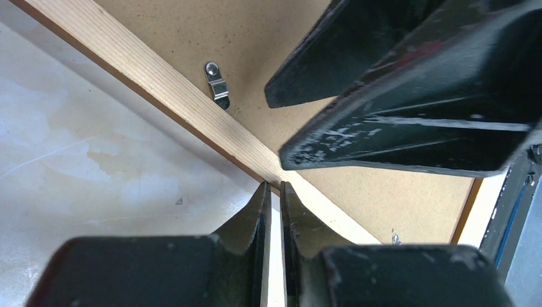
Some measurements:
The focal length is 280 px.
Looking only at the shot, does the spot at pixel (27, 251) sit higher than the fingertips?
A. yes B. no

B

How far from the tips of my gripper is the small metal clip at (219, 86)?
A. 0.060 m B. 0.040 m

A

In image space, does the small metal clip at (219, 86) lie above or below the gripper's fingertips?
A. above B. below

A

